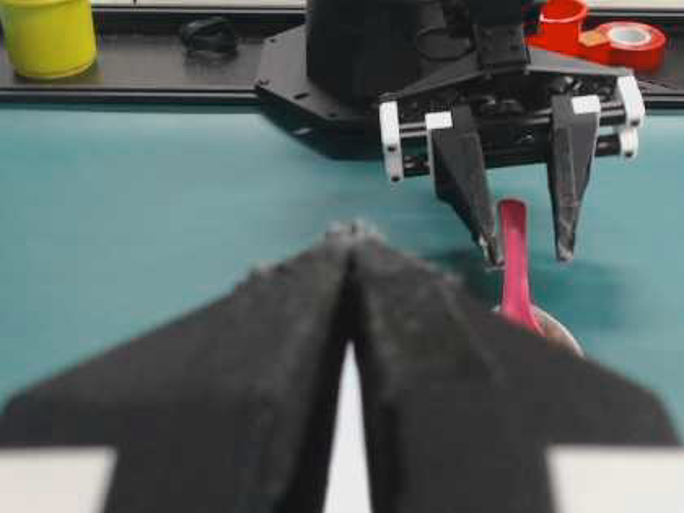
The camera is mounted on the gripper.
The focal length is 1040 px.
Question: I'd like the distance from the camera to pixel <67, 106>.
Answer: approx. 80 cm

Question: depth from camera for pixel <171, 228>
Answer: approx. 66 cm

Question: Checking: how far is pixel <75, 204> from pixel <126, 272>?
Answer: approx. 9 cm

